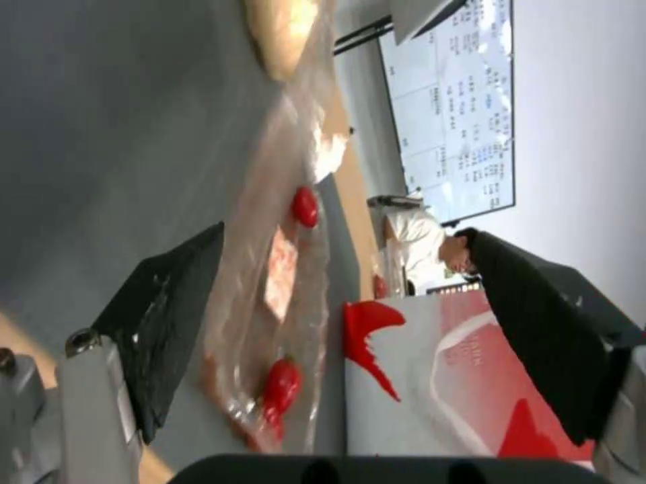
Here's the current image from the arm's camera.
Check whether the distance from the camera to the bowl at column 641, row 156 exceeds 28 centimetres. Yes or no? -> no bowl visible
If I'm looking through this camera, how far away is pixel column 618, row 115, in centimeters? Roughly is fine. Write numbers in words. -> two hundred thirty-nine centimetres
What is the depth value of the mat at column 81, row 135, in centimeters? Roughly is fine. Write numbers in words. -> twelve centimetres
